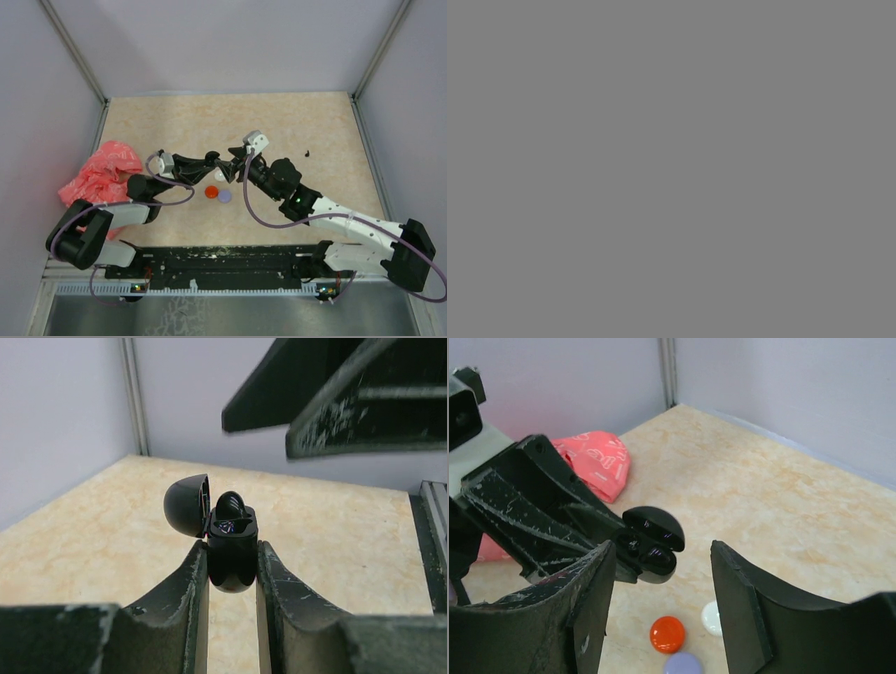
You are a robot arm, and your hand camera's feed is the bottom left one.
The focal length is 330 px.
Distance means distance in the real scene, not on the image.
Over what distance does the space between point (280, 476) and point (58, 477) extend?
49.2 centimetres

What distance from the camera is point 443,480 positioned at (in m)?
0.700

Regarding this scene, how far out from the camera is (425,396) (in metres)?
0.128

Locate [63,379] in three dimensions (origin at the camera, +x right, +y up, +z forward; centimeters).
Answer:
(-32.9, 26.0, 67.6)

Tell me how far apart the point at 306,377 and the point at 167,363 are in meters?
0.715

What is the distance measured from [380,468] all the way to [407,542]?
10.08 inches

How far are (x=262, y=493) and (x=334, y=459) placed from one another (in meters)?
0.212

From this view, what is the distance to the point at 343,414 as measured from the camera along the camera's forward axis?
0.401 ft

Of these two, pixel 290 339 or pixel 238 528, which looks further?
pixel 290 339

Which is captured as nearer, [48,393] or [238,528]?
[238,528]

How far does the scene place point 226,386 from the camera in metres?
0.779

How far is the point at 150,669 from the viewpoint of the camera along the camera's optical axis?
49 mm

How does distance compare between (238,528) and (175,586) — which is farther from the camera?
(238,528)

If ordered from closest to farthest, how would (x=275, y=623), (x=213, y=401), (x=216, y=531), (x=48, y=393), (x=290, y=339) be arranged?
(x=275, y=623) < (x=216, y=531) < (x=290, y=339) < (x=48, y=393) < (x=213, y=401)

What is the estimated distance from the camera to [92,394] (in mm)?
755

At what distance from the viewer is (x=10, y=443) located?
59.6 centimetres

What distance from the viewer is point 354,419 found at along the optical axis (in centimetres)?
12.5

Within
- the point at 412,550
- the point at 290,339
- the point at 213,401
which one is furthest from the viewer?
the point at 213,401

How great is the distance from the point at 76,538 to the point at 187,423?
0.433 metres

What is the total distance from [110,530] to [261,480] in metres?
0.349

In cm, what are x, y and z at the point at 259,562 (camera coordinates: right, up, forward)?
(1.3, -2.1, 12.2)

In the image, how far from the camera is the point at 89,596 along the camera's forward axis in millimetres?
450

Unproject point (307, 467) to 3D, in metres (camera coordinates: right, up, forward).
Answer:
(0.205, 0.095, 0.793)
